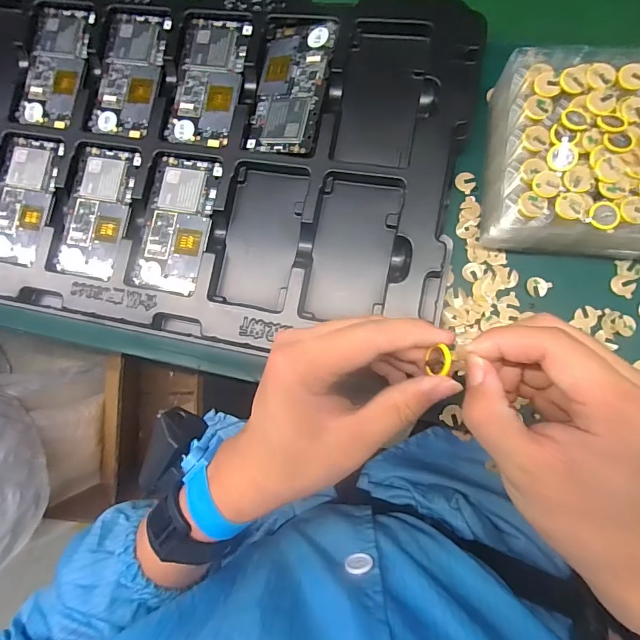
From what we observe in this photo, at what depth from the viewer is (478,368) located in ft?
0.722

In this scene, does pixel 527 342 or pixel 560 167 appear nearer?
pixel 527 342

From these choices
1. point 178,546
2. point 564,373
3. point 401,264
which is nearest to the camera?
point 564,373

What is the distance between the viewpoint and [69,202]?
386mm

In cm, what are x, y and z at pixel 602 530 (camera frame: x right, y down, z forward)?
(13.0, 9.7, 19.4)

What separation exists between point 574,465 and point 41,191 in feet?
1.577

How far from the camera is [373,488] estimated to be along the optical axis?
45.0 centimetres

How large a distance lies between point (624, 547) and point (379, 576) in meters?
0.154

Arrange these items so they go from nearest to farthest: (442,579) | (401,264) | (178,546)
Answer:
(178,546) < (442,579) < (401,264)

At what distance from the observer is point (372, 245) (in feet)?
1.172

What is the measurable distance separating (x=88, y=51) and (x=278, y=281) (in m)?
0.310

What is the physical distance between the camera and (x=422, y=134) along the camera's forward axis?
1.129 ft

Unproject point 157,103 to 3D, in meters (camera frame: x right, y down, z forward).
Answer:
(-0.159, -0.211, 0.380)

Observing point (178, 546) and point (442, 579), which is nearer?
point (178, 546)

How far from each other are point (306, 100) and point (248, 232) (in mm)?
129

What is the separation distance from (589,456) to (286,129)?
32.5cm

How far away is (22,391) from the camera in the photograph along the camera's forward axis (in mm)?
693

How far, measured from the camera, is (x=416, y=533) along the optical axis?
340 millimetres

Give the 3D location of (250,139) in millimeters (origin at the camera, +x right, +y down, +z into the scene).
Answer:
(-65, -168, 368)

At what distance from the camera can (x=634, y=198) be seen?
0.951 feet

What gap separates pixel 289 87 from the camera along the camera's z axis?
36.1 centimetres

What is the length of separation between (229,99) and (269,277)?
17.5 cm

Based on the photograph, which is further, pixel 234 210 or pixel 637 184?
pixel 234 210
